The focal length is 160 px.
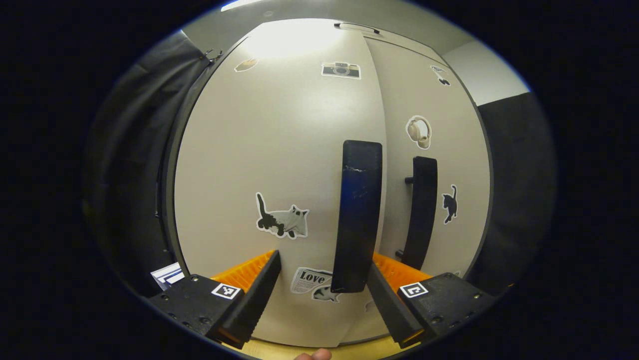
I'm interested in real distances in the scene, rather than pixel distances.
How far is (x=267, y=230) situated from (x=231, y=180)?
0.234 feet

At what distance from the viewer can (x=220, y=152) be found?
6.28 inches

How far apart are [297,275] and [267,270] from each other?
53 mm

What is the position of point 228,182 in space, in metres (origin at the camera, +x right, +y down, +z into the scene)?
(-0.099, 0.000, 0.156)

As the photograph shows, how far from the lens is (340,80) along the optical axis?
0.549ft

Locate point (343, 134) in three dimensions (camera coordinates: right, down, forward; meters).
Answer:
(0.026, -0.056, 0.158)

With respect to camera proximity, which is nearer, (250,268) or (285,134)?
(250,268)

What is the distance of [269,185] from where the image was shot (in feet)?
0.506

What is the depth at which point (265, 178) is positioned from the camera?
0.509 ft

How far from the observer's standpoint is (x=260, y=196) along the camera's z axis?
0.153m

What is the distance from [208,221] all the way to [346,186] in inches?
6.41

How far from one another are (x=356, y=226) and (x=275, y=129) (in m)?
0.135

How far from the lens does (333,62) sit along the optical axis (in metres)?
0.173

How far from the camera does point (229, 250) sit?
0.148 m

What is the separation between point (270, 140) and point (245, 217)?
0.316 ft

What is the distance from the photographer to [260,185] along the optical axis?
15.5 centimetres

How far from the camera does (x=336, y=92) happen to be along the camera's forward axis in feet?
0.539

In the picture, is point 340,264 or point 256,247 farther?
point 256,247

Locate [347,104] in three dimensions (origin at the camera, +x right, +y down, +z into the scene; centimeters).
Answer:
(3.3, -10.2, 16.2)

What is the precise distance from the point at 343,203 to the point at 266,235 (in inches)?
3.64

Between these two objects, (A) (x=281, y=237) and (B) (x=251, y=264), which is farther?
(A) (x=281, y=237)
